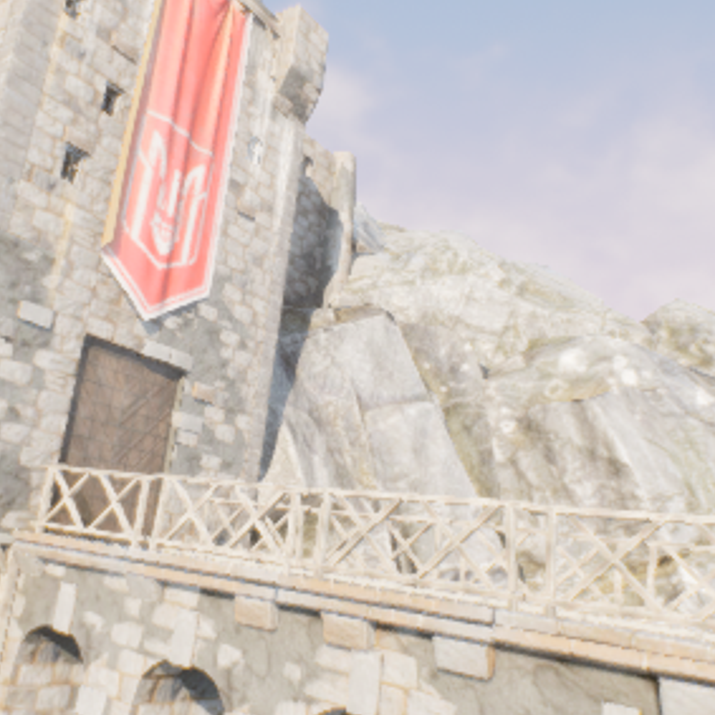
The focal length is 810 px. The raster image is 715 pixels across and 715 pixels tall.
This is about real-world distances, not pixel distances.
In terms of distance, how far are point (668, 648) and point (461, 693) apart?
7.87 ft

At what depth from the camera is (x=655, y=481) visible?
25.4 metres

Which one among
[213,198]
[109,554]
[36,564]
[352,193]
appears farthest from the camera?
[352,193]

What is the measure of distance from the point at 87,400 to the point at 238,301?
512 cm

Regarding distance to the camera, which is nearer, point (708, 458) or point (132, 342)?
point (132, 342)

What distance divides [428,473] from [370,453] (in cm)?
192

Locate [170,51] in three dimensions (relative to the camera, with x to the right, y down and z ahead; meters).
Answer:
(-4.34, -7.05, 17.73)

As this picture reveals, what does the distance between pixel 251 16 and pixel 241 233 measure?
5.87 m

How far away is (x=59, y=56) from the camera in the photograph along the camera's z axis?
15378 millimetres

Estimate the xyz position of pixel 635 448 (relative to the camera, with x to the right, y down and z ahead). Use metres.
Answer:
(8.23, 2.63, 25.98)

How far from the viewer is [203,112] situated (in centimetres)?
1882

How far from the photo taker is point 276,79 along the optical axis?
21.4 m

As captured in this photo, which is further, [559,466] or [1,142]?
[559,466]

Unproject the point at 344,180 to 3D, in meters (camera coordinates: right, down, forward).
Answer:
(-0.59, -6.50, 29.07)

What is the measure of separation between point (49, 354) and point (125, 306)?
2.20 m

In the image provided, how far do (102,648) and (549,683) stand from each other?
7.08m

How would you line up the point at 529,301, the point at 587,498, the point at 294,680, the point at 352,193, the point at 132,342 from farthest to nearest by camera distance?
the point at 529,301 → the point at 352,193 → the point at 587,498 → the point at 132,342 → the point at 294,680

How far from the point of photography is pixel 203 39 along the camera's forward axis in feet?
61.5

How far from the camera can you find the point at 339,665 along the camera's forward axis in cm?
1046

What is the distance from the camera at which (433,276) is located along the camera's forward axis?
97.3ft

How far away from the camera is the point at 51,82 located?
15203 millimetres

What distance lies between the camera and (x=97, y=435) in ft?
53.3

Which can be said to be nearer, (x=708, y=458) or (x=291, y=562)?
(x=291, y=562)
